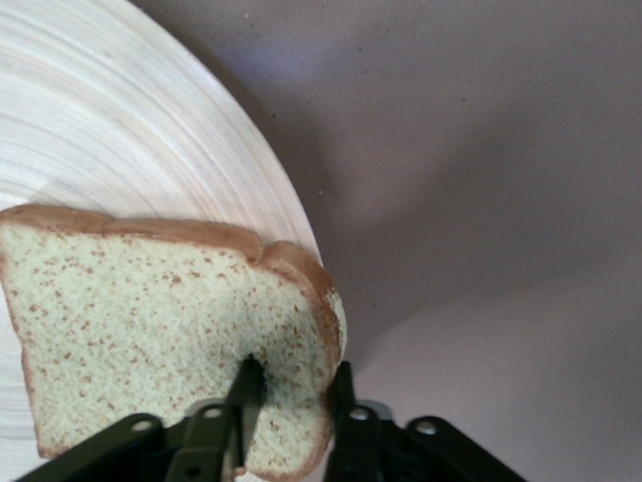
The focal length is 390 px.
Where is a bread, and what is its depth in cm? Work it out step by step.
Pixel: (151, 321)
Edges: (13, 328), (340, 362)
Size in the image = sqrt((340 - 13)^2 + (362 - 328)^2) = 329 px
True size: about 13.0 cm
Depth = focal length * true size / size in the image = 390 * 13.0 / 329 = 15.4 cm
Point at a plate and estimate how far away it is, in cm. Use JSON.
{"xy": [121, 151], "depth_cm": 14.4}
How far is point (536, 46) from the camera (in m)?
0.169
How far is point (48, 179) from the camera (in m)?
0.149
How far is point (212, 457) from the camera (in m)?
0.091
